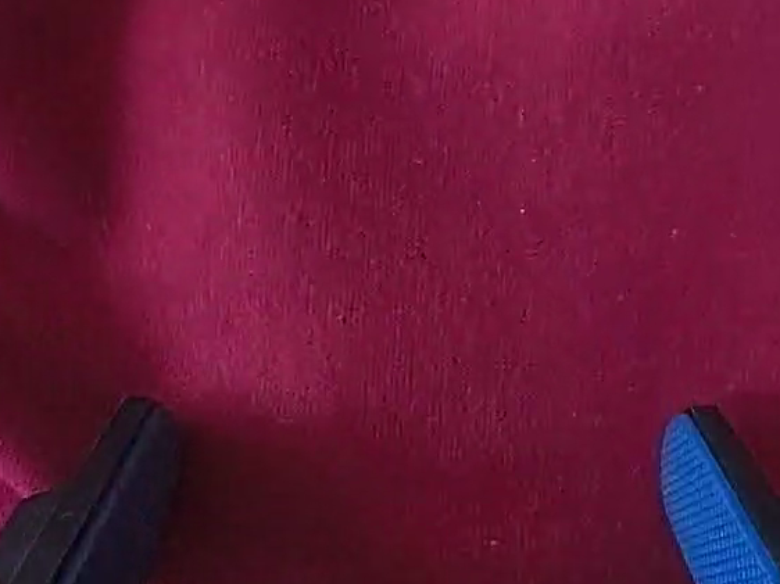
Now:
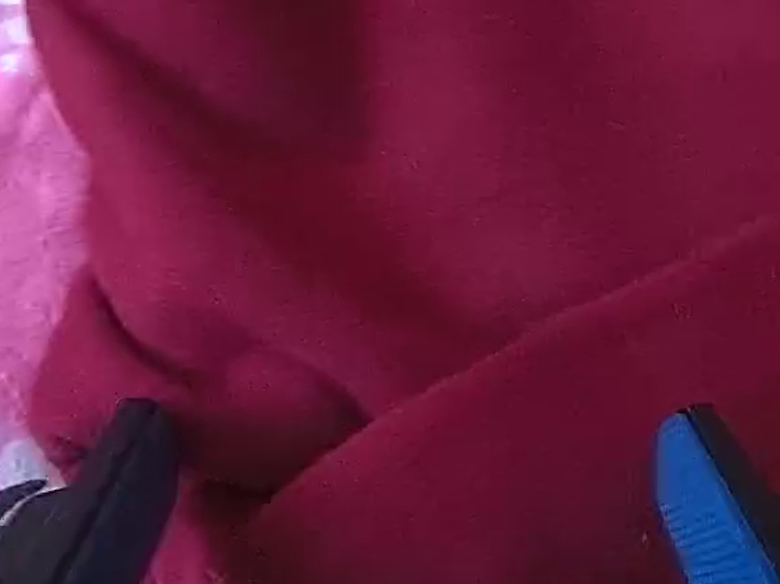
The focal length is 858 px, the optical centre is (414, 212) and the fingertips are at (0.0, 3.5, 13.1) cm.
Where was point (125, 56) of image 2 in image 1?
out of view
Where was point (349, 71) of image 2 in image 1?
[89, 134]
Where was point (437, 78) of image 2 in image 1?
[209, 125]
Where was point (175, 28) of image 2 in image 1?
out of view
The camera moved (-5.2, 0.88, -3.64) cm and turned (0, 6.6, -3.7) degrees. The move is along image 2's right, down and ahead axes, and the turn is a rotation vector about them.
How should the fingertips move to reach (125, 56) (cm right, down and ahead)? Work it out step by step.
Same point in image 1: out of view, so can't triangulate
Depth by eye ≈ 14.6 cm
Right of the camera ≈ -5.2 cm
Down from the camera ≈ -2.8 cm
Offset = (right, down, depth) - fingertips = (-5.2, -2.8, 14.6) - (0.0, 3.5, 13.1) = (-5.2, -6.3, 1.5) cm
Between the fingers? no
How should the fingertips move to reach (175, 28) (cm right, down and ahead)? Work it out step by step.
Same point in image 1: out of view, so can't triangulate
Depth by eye ≈ 14.8 cm
Right of the camera ≈ -4.3 cm
Down from the camera ≈ -3.3 cm
Offset = (right, down, depth) - fingertips = (-4.3, -3.3, 14.8) - (0.0, 3.5, 13.1) = (-4.3, -6.8, 1.7) cm
Between the fingers? no
